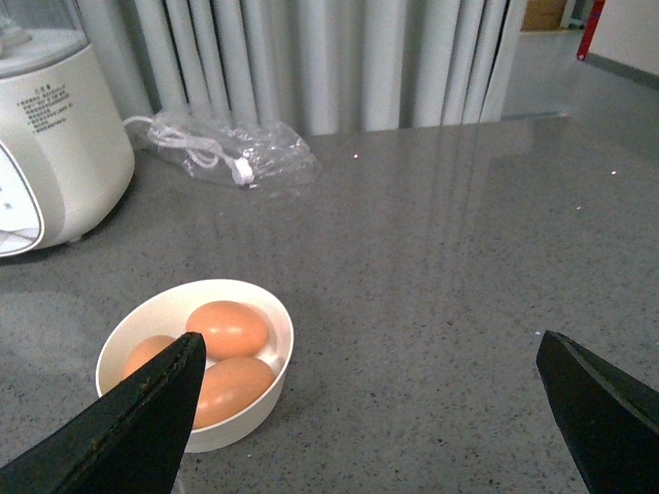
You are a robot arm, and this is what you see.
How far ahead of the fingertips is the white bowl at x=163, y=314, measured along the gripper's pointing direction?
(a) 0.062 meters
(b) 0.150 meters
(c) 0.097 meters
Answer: (b)
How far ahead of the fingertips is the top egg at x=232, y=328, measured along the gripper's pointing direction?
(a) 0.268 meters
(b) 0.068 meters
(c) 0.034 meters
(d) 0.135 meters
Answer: (d)
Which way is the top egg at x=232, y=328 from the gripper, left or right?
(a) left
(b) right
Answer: (a)
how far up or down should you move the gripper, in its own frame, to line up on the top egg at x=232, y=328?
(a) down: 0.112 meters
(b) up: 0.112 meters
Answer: (a)
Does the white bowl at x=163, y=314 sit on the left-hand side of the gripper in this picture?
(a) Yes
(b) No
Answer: (a)
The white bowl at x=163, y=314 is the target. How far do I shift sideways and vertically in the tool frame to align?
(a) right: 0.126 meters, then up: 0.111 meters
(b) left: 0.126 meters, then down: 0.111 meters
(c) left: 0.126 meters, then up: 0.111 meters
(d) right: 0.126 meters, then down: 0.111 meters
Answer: (b)
